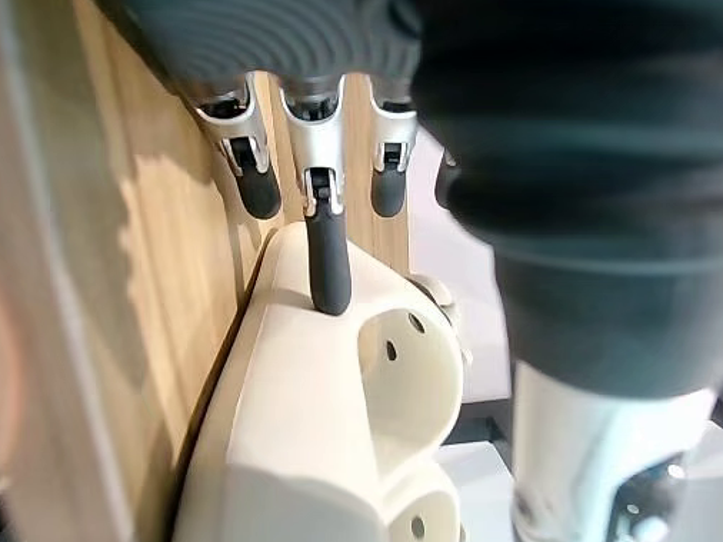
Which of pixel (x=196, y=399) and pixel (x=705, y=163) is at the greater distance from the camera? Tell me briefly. Pixel (x=196, y=399) is the more distant one.
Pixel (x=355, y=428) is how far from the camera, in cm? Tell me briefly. That's 10 cm.
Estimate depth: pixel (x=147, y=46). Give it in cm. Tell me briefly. Its depth is about 5 cm.
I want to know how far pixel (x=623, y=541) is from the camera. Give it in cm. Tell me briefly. Roughly 6 cm from the viewpoint.
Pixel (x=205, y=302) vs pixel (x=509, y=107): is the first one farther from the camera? Yes
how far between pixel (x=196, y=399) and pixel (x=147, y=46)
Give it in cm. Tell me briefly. The distance is about 5 cm.
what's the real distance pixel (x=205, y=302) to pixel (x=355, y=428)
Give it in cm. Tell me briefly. Approximately 5 cm.
